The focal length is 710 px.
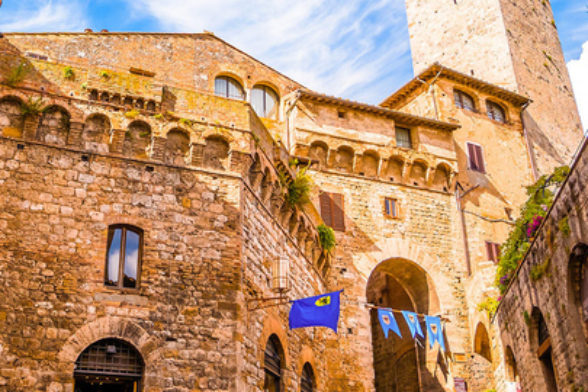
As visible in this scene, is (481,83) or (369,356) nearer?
(369,356)

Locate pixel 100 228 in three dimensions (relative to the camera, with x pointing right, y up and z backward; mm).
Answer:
(-3517, -585, -13604)

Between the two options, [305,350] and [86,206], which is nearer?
[86,206]

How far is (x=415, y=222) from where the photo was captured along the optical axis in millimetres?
24672

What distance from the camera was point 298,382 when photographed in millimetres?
16729

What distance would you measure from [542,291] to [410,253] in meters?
10.7

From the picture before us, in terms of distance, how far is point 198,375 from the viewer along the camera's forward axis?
13.0 metres

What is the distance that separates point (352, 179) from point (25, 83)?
1251 centimetres

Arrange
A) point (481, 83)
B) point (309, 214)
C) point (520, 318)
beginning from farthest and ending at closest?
1. point (481, 83)
2. point (309, 214)
3. point (520, 318)

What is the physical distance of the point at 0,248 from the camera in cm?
1290

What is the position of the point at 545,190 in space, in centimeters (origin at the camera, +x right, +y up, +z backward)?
(537, 10, -1470)

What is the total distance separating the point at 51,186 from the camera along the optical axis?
13.7 metres

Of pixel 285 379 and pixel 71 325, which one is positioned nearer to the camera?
pixel 71 325

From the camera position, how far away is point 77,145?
14.2 m

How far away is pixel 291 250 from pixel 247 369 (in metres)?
4.65

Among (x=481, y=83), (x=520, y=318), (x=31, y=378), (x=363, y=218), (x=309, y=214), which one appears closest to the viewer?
(x=31, y=378)

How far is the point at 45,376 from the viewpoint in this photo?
12.3m

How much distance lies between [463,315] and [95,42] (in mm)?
15671

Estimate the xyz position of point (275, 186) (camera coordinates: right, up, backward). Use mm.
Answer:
(-414, 230, -16676)

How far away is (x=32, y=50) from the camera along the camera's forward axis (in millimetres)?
23919

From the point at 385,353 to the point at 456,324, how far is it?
145 inches

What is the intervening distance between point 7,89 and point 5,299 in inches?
160

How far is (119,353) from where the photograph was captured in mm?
12902
